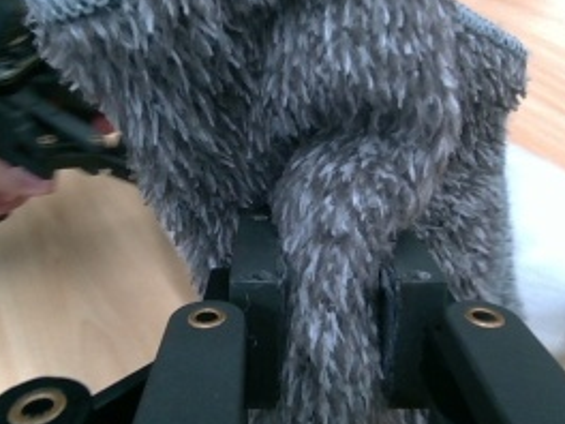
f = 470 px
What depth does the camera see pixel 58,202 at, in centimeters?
About 35.0 cm.

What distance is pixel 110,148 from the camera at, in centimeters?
Maybe 22.1 cm.

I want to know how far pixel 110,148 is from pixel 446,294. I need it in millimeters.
Just about 186 mm.

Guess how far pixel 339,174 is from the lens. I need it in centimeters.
Approximately 8.5 cm.

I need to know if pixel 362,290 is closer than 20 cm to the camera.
yes

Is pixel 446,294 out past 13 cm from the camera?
no

